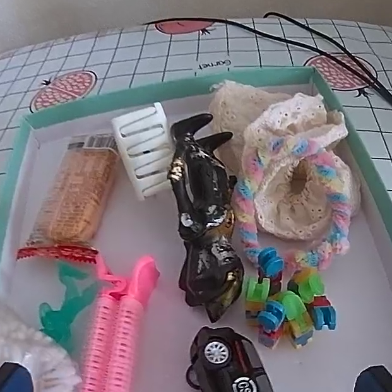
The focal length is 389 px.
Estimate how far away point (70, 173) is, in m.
0.24
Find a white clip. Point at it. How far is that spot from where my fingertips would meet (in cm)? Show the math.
Where the fingertips would meet: pixel (193, 359), depth ~ 12.9 cm
White clip: pixel (142, 149), depth ~ 21.3 cm
Forward = object depth - fingertip depth = 21.3 - 12.9 = 8.4 cm
Right of the fingertips ~ -2.8 cm
Down from the fingertips ~ -9.5 cm
Total distance = sqrt(forward**2 + right**2 + down**2) = sqrt(8.4**2 + (-2.8)**2 + (-9.5)**2) = 13.0 cm
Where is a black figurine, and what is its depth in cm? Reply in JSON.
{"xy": [206, 212], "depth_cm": 19.2}
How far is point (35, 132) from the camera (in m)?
0.28
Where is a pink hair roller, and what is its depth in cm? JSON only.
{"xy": [114, 363], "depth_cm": 17.3}
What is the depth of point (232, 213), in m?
0.20
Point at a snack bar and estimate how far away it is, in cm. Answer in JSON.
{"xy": [77, 193], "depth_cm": 22.6}
